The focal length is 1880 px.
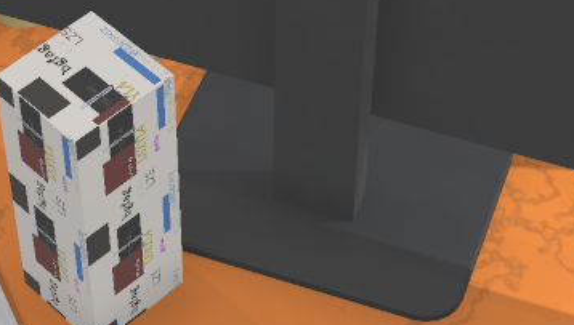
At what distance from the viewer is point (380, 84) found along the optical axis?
115.6cm

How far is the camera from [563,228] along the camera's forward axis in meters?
1.237

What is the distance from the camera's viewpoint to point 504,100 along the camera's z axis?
1.129 m

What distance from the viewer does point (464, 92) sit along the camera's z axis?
113.6 centimetres

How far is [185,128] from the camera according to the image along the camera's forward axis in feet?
4.176

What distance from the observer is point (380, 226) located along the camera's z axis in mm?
1223

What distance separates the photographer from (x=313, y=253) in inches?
47.55

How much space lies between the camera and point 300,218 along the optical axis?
1.226 m

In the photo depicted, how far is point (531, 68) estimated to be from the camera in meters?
1.101
